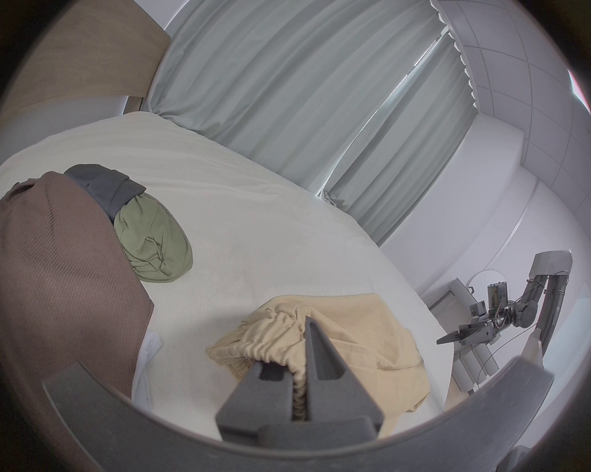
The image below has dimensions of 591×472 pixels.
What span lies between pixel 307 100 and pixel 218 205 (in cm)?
98.7

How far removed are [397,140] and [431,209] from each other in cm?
110.6

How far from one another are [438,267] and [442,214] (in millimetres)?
685

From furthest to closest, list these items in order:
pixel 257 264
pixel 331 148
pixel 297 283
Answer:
1. pixel 331 148
2. pixel 297 283
3. pixel 257 264

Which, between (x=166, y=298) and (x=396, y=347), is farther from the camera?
(x=396, y=347)

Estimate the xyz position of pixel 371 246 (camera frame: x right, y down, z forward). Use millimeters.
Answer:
(558, 75, 1099)

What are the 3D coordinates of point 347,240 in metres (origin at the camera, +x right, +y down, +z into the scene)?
(0.269, 0.022, 0.798)

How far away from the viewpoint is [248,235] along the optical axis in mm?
344

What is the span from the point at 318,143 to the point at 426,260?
1.909 m

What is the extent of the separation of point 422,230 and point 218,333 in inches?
92.77

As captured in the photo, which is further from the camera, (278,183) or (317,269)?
(278,183)

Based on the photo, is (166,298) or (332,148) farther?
(332,148)

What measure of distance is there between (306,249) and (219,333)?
0.327 metres

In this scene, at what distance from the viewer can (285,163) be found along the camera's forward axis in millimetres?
1127

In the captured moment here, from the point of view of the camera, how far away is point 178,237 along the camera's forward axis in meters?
0.190

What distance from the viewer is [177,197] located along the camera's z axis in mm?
284

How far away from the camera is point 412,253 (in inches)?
70.77

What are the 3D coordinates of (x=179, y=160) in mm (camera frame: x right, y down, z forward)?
(-358, -234, 397)

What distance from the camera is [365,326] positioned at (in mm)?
192

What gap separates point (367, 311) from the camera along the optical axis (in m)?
0.203

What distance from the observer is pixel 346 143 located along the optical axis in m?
1.119

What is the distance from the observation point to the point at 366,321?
0.644 feet

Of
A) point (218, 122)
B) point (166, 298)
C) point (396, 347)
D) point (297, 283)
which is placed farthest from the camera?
point (218, 122)
